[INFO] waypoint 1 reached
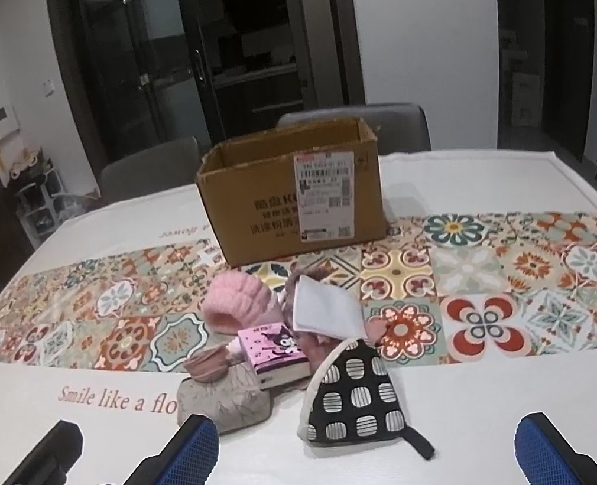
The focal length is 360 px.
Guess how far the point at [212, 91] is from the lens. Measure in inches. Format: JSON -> {"result_in": 66.4}
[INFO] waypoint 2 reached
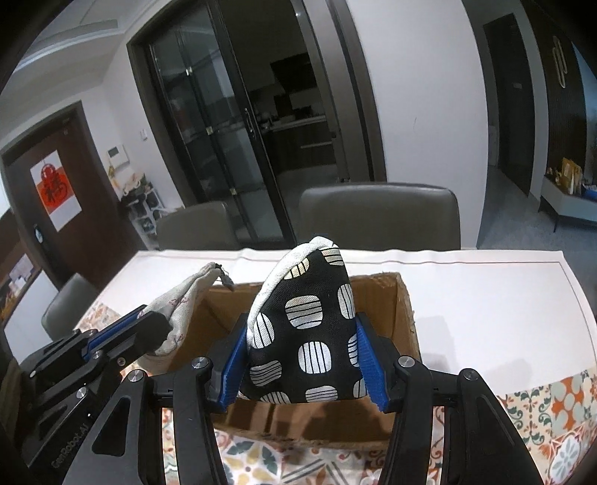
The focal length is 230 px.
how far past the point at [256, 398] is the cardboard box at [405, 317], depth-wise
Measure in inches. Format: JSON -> {"result_in": 2.8}
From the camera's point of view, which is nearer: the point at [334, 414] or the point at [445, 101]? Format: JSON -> {"result": "point at [334, 414]"}
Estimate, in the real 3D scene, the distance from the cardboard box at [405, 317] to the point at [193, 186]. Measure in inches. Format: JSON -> {"result_in": 75.5}
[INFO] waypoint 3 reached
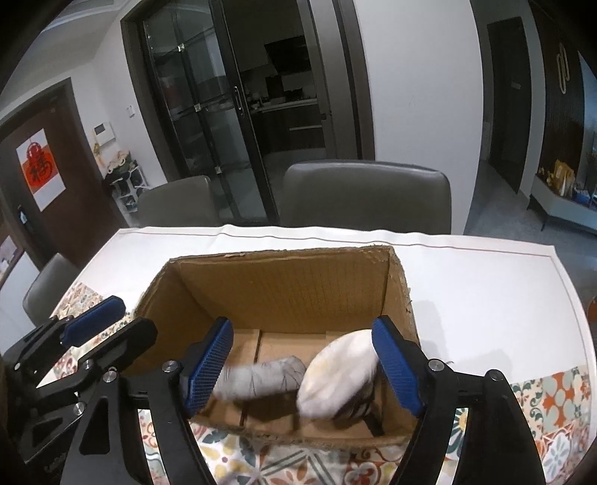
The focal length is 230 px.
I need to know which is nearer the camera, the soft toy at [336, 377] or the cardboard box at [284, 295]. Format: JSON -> {"result": "soft toy"}
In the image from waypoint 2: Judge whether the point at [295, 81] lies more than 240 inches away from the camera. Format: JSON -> {"result": false}
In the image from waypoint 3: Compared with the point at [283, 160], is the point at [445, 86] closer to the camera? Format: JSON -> {"result": true}
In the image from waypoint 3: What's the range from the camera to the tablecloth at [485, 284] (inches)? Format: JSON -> {"result_in": 11.3}
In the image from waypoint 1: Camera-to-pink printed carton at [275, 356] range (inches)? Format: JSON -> {"result_in": 12.7}
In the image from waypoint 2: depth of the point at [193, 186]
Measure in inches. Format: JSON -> {"result_in": 66.6}
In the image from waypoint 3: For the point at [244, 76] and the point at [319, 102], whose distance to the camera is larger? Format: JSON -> {"result": "point at [244, 76]"}
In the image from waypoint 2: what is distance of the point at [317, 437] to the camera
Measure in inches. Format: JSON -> {"result_in": 8.4}
